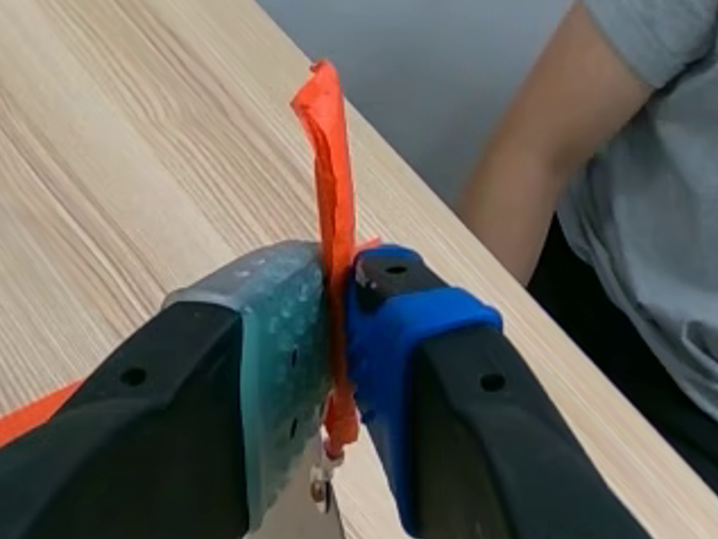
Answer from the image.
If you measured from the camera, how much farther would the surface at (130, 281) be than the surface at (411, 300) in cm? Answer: 37.2
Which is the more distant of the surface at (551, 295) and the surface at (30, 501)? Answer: surface at (551, 295)
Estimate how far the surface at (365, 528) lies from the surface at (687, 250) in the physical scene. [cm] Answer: 42.5
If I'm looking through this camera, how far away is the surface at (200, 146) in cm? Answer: 55.5
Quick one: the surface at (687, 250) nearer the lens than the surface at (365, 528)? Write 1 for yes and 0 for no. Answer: 0
